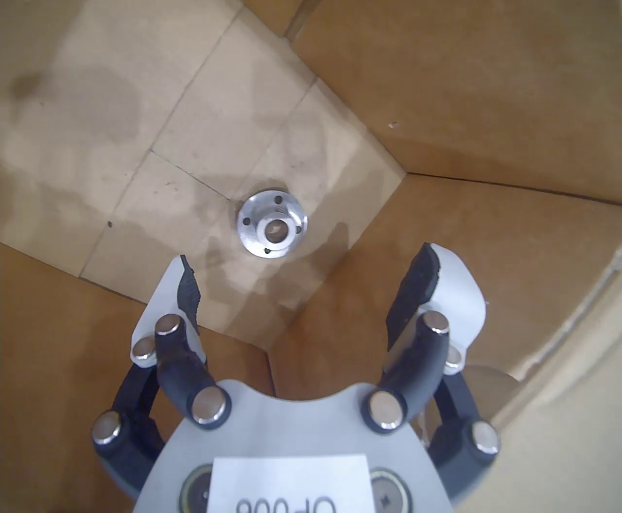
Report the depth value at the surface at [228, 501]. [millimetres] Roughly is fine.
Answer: 43
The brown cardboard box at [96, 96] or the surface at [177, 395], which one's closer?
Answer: surface at [177, 395]
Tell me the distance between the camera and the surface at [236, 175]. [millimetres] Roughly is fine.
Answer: 179
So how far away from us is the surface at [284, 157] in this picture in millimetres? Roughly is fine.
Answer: 184
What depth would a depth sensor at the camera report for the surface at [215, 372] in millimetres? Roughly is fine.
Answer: 183
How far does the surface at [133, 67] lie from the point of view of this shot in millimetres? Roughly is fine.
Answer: 135
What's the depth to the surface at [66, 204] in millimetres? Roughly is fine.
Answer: 148
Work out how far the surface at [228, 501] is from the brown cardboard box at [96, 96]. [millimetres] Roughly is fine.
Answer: 204
